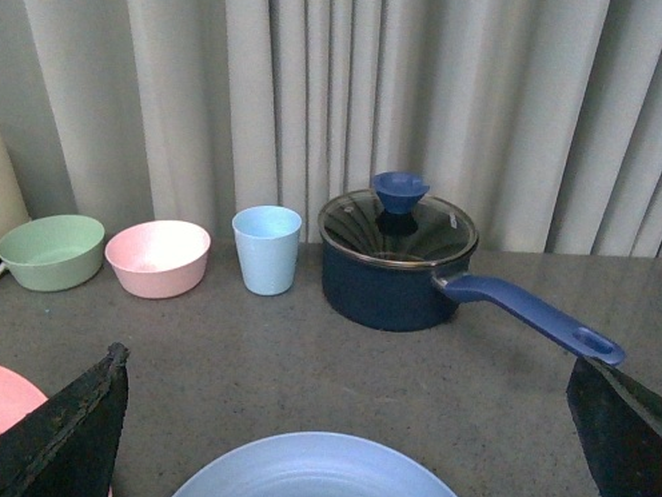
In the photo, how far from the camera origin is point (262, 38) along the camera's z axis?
0.565 meters

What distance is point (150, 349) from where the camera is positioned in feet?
1.686

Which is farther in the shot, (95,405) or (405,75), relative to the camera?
(405,75)

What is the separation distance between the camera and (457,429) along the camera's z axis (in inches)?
17.52

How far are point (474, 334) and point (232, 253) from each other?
0.312 metres

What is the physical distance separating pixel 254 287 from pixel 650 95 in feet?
1.614

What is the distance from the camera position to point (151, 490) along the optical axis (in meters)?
0.380

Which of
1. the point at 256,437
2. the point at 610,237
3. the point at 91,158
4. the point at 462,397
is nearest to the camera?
the point at 256,437

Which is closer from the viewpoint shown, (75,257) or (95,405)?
(95,405)

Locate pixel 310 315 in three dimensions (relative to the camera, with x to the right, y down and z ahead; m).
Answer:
(-0.023, 0.072, 0.571)

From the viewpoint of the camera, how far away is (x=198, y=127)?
64.2 centimetres

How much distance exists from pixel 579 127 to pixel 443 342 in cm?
31.9

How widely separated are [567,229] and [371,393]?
390 mm

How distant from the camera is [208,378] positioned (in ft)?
1.584

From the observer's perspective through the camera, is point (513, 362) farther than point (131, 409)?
Yes

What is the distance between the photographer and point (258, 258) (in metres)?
0.569

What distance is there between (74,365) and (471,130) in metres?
0.500

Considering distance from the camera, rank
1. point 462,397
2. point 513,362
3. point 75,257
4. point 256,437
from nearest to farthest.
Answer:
point 256,437 → point 462,397 → point 513,362 → point 75,257

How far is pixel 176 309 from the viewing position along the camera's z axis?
573 mm

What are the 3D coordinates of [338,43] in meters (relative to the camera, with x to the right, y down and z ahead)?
(0.007, -0.219, 0.569)

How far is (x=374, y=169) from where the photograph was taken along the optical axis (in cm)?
65.7

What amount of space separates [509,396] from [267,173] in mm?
370

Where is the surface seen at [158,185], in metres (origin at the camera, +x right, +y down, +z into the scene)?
(-0.221, -0.081, 0.667)
